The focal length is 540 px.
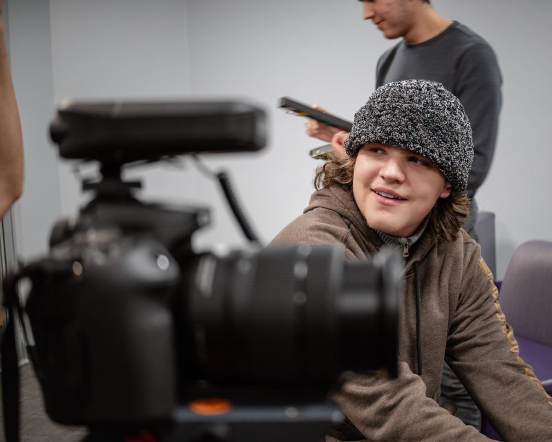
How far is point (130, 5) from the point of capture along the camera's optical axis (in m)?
3.12

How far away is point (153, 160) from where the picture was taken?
0.49m

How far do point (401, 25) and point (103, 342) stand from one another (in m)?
1.32

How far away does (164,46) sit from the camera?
331 centimetres

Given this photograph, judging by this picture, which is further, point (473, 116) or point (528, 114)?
point (528, 114)

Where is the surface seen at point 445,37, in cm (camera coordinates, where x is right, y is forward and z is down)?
(45, 142, -48)

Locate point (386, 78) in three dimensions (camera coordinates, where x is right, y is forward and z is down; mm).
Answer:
(315, 1535, -407)

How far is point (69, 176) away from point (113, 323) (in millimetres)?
2651

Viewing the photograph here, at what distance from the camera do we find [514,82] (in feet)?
7.92

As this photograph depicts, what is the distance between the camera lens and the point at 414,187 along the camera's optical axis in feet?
3.15

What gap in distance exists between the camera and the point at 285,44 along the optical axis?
3.05 meters

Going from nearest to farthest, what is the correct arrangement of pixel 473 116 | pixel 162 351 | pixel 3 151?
pixel 162 351, pixel 3 151, pixel 473 116

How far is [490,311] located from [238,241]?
256cm

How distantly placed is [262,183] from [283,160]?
0.21 m

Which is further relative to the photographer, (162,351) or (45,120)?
(45,120)

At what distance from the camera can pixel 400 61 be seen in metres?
1.49

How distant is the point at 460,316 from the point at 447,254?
12 cm

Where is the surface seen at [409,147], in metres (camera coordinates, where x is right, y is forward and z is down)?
(0.23, 0.91, -0.13)

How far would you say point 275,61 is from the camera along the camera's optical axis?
10.2 feet

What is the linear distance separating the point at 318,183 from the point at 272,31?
2171 mm

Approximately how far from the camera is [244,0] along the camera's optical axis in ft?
10.3

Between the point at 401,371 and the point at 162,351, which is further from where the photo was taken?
the point at 401,371

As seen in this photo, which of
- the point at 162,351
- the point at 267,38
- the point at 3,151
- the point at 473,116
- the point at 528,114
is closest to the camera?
the point at 162,351
